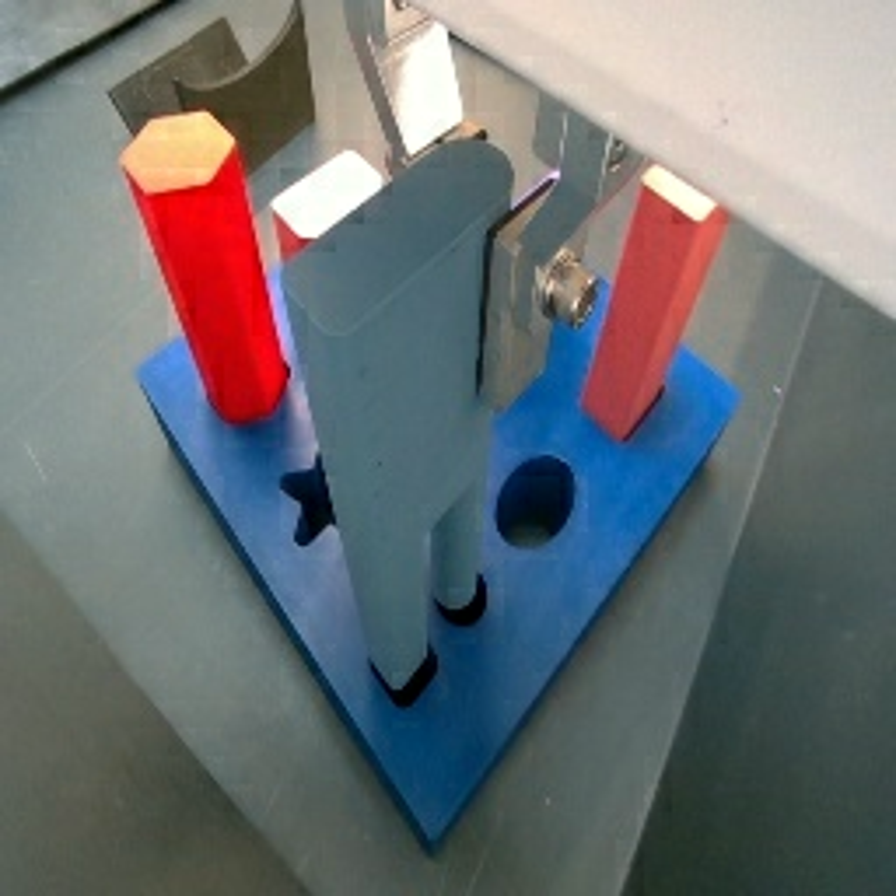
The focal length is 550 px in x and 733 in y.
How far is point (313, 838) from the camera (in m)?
0.24
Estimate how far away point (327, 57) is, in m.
0.53
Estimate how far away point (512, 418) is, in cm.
27.8
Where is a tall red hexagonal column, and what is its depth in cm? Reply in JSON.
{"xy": [183, 173], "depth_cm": 19.5}
